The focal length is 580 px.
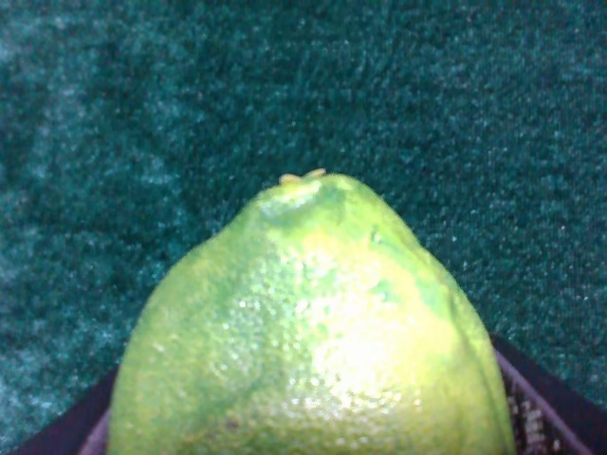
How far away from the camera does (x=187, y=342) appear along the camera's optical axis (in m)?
0.076

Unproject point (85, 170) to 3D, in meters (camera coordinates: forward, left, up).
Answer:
(0.129, 0.049, 0.013)

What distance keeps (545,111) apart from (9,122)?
0.389ft

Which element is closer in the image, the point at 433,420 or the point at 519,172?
the point at 433,420

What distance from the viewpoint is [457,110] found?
128 millimetres

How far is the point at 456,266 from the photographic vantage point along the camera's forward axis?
0.127m

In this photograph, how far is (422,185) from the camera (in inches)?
5.03

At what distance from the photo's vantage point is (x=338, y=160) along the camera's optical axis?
0.128 m

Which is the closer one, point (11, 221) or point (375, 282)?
point (375, 282)

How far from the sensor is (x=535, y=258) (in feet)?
0.416

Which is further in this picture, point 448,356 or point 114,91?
point 114,91

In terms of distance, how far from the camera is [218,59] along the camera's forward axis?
12.9 centimetres

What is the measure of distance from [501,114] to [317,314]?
0.250 ft

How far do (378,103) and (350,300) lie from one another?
65 mm

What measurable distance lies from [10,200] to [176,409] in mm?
81

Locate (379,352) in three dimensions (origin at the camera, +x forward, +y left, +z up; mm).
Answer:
(73, -9, -16)

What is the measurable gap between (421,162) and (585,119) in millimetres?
37

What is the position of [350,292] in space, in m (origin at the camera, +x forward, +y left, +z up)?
(0.076, -0.006, -0.009)

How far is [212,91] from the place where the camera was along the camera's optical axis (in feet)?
0.424

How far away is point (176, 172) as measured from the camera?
129 mm

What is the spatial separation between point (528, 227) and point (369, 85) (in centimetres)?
4.7
